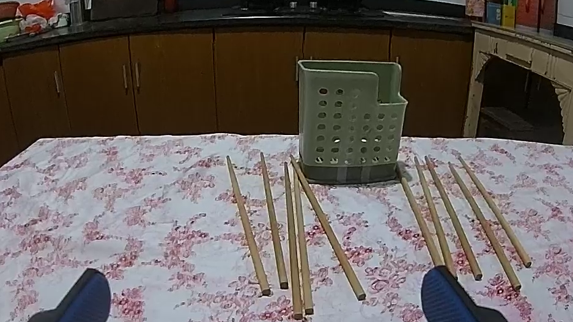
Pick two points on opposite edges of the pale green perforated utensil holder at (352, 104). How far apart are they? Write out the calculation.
Actual size ≈ 13.0 cm
Opposite edges: (299, 122), (403, 122)
Apparent size = 403 − 299 = 104 px
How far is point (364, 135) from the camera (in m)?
0.443
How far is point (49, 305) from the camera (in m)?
0.270
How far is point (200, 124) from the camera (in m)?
1.680
